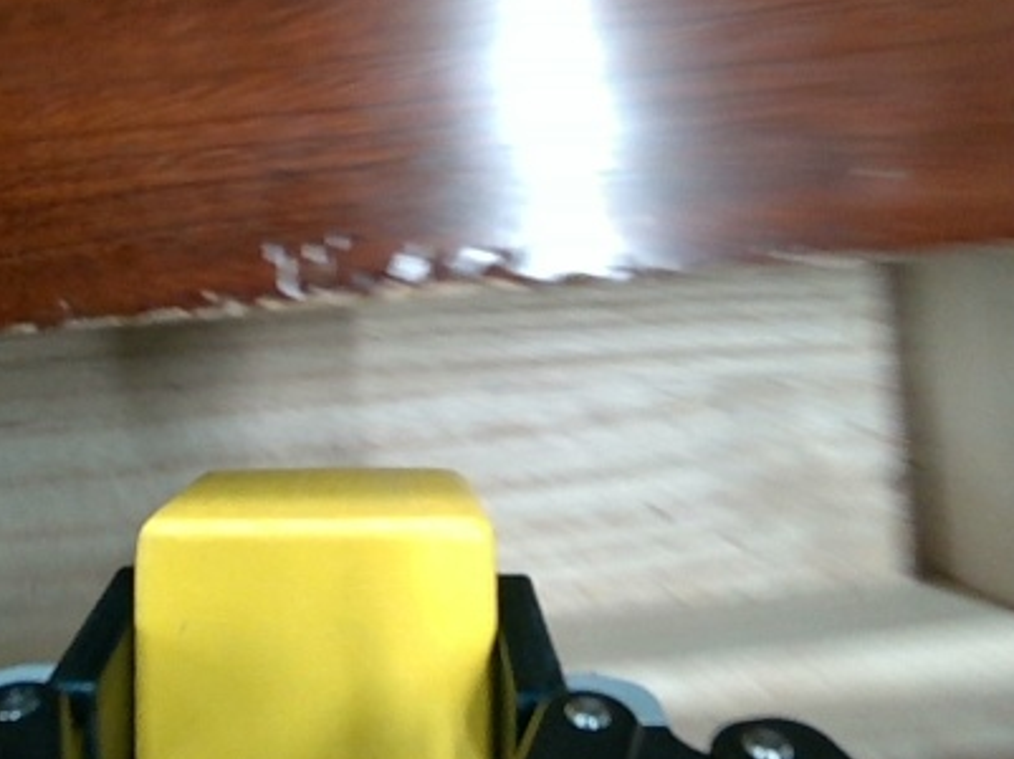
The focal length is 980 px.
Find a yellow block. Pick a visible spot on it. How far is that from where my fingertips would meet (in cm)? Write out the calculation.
Where the fingertips would meet: at (331, 626), depth ≈ 16.4 cm
Yellow block: at (314, 605), depth ≈ 13.6 cm
Forward = object depth - fingertip depth = 13.6 - 16.4 = -2.8 cm
Right of the fingertips ≈ -0.1 cm
Down from the fingertips ≈ -1.3 cm
Distance = √(forward² + right² + down²) = √((-2.8)² + (-0.1)² + (-1.3)²) = 3.1 cm
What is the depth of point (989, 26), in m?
0.160
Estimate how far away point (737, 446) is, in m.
0.238
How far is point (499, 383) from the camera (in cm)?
23.4
